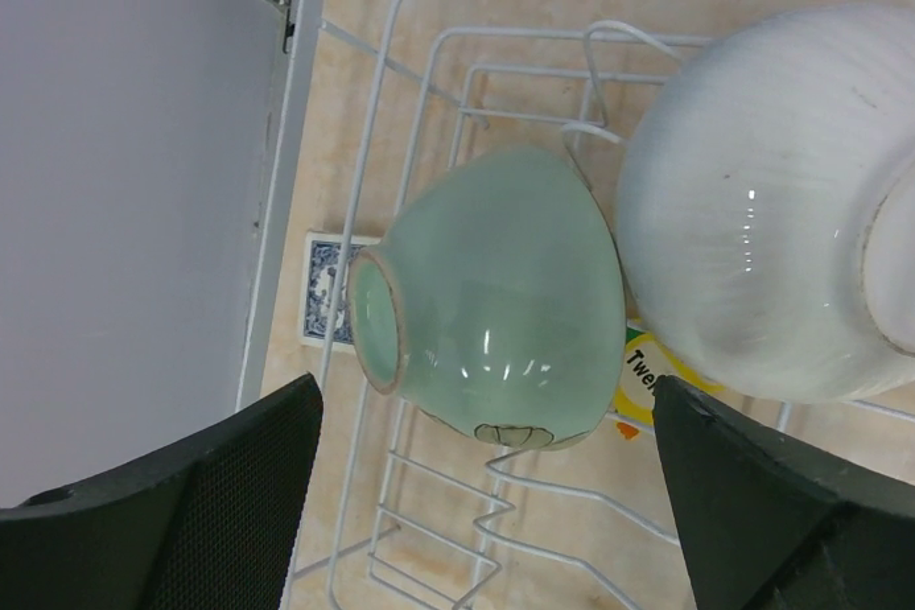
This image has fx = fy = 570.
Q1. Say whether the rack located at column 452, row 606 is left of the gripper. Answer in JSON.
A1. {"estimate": true}

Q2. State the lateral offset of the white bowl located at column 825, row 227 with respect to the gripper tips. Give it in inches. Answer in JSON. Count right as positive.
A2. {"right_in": 3.0}

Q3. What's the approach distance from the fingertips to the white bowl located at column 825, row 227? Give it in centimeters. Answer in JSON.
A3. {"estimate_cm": 1.7}

